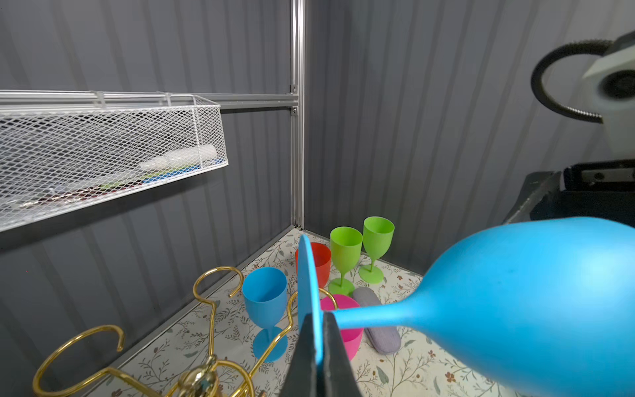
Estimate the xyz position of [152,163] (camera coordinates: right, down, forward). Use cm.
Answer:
(-27.5, -5.5, 36.9)

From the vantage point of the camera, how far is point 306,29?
686 millimetres

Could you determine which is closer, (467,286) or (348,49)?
(467,286)

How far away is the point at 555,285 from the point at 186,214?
602 millimetres

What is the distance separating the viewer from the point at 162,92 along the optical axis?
414mm

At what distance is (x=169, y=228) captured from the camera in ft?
1.657

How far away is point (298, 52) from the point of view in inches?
27.66

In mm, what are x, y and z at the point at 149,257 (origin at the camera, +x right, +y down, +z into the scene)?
(-365, 119, 483)

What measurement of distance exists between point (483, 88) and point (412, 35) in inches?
8.20

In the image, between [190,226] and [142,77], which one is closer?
[142,77]

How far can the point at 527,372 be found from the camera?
0.090 m

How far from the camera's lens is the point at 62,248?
0.360 metres

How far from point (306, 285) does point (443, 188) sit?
2.106 ft

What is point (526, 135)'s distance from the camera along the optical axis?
50.4cm

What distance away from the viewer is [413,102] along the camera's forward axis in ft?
1.959

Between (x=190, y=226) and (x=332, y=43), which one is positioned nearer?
(x=190, y=226)

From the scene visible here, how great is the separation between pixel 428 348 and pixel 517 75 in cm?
58.9

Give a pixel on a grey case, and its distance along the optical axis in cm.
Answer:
(386, 340), 47.5 cm
